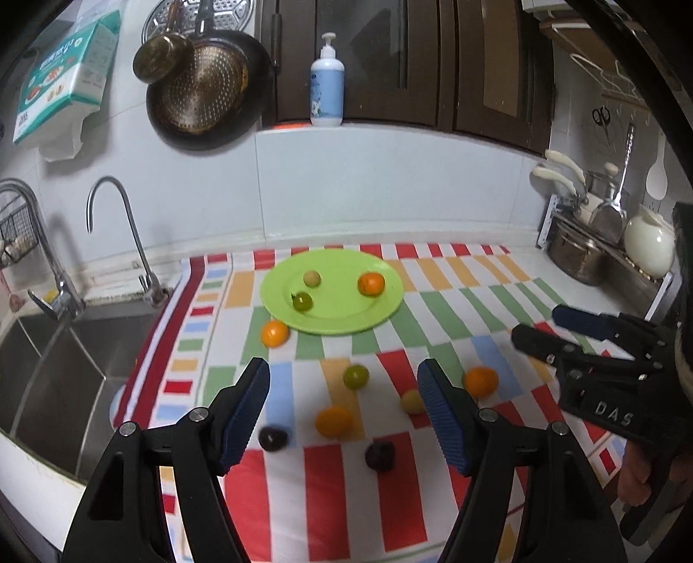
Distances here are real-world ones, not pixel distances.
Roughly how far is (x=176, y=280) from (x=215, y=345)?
0.225 meters

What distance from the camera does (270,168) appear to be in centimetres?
41.8

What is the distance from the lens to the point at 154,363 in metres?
0.288

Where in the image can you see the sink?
(56,347)

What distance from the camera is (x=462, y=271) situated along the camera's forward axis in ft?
1.586

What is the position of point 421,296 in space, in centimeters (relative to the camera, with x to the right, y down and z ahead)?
(12.5, 0.4, 41.6)

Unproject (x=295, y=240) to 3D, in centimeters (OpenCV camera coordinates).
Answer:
(-9.1, -10.2, 49.5)

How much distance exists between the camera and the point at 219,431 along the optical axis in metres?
0.067

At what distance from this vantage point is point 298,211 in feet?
1.570

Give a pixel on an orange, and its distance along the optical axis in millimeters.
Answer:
[371, 284], 388 millimeters

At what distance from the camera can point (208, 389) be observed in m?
0.266

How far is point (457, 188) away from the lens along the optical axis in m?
0.499

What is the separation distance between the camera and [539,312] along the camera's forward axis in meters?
0.384

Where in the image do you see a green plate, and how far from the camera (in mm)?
[342, 323], 350 mm

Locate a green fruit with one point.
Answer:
(302, 301)

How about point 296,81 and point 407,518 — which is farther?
point 296,81

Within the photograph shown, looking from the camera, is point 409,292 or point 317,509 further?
point 409,292

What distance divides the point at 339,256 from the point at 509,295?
12.84 inches

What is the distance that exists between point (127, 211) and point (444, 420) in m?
0.480

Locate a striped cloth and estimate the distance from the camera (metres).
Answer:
(390, 498), 0.180 metres

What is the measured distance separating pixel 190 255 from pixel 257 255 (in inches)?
5.56

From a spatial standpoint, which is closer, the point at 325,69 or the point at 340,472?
the point at 340,472
